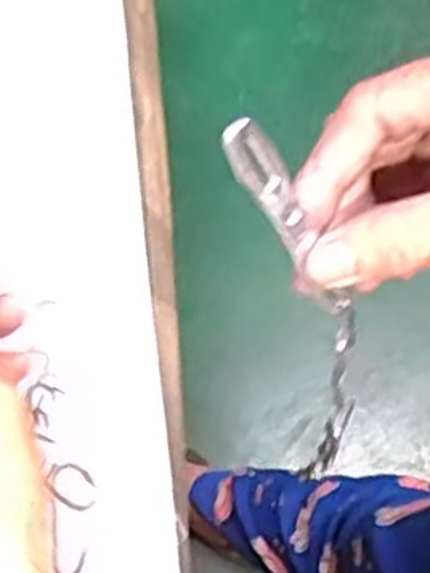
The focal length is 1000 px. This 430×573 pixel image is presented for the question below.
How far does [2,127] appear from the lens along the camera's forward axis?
476 mm

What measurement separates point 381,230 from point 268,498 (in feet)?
2.41

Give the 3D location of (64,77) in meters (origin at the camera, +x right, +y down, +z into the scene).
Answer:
(-0.072, -0.101, 0.484)

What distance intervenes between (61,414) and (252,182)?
0.20 metres

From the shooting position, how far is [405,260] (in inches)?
10.17

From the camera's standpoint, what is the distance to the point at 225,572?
3.706ft

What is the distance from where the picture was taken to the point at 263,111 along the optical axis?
59.78 inches

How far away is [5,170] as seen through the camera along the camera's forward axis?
0.47m

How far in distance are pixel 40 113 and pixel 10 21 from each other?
0.06 meters

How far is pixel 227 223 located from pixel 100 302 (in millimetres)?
970

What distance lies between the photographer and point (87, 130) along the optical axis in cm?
47.7

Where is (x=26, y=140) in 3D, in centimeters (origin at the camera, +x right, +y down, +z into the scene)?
(-8.8, -6.9, 47.3)

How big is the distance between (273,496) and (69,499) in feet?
1.87

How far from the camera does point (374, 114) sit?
260 mm

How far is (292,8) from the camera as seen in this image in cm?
147.8

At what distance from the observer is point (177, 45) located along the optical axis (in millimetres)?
1496

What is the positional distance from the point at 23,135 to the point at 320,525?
1.620 feet

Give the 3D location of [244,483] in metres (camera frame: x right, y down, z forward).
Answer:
(0.030, 0.194, 1.002)
